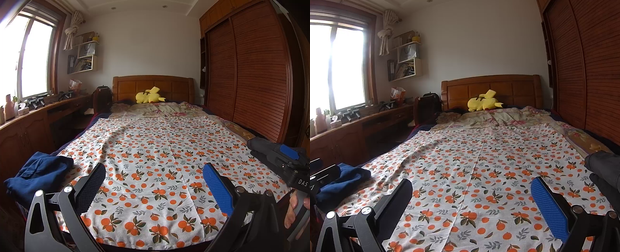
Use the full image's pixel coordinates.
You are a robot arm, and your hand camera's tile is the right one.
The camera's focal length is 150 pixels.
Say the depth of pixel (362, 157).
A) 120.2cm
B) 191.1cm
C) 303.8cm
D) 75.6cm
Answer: A
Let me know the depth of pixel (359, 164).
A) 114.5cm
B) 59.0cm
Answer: A
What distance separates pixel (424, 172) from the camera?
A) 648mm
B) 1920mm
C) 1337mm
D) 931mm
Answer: A
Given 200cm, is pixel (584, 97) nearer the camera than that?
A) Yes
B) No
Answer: A
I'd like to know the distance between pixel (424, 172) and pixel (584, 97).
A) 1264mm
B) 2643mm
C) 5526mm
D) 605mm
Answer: A
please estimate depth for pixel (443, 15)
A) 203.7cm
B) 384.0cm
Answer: A
